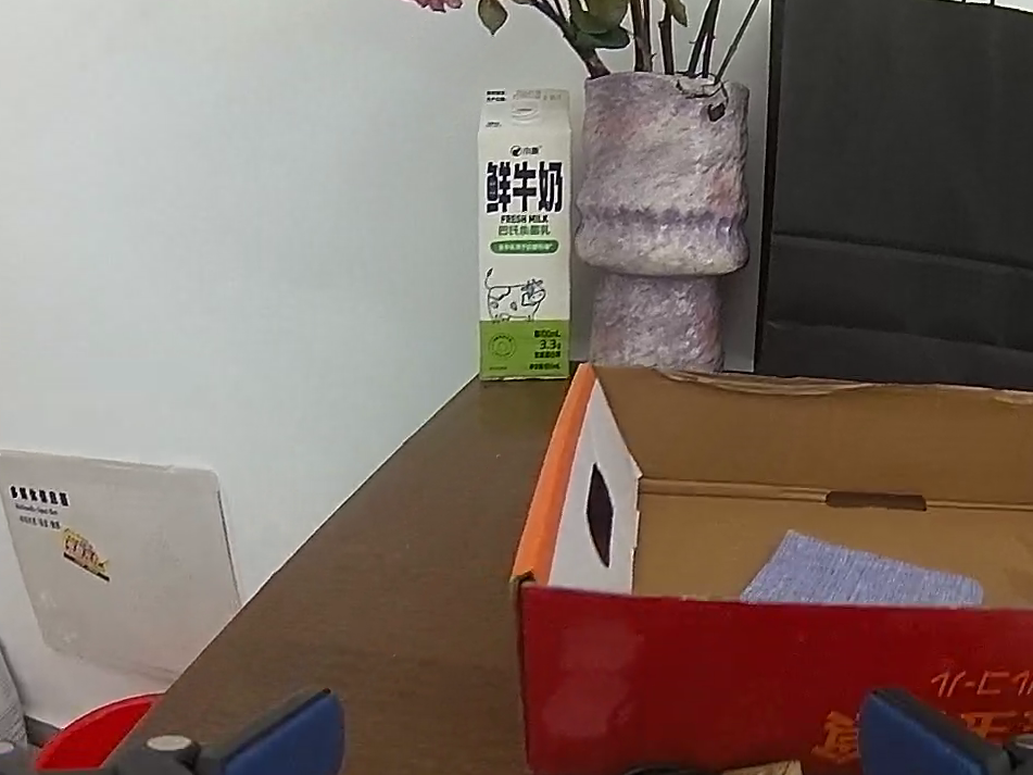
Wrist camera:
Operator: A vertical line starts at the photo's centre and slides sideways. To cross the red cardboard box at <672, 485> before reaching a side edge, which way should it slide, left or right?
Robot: right
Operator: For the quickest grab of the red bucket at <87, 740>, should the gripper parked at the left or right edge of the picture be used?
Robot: left
